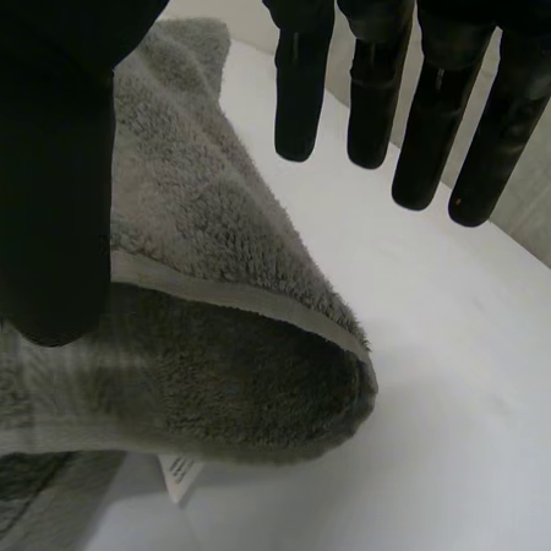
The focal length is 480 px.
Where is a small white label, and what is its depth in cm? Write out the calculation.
Pixel: (181, 473)
Edge pixels: (160, 466), (190, 484)
Size in the image = √((190 - 160)² + (484 - 466)²) = 35 px
Actual size ≈ 1.1 cm
Depth = focal length × actual size / size in the image = 480 × 1.1 / 35 = 15.1 cm
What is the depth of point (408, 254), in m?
0.390
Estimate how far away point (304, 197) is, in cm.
38.6
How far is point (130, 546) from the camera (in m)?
0.131
